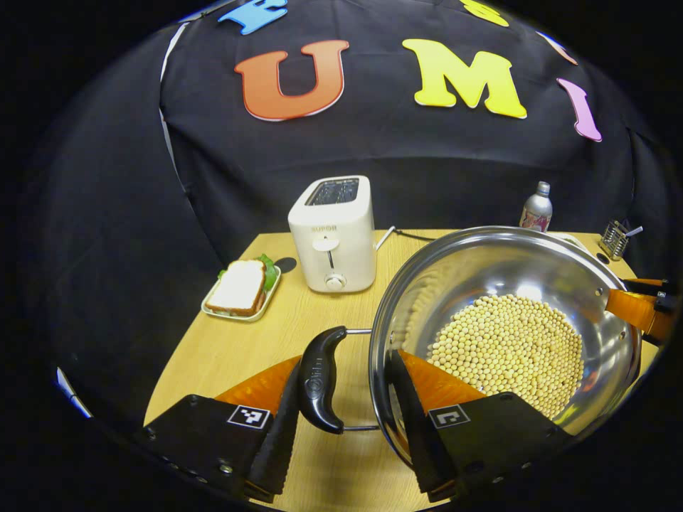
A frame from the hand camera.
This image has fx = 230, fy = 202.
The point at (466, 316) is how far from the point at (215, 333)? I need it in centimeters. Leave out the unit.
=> 36.6
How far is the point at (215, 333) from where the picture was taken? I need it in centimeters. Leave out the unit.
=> 31.9
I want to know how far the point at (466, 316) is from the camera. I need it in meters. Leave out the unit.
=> 0.179
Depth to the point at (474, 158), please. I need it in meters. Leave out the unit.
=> 0.480
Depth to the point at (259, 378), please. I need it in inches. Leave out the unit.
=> 3.9
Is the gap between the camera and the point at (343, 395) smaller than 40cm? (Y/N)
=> Y
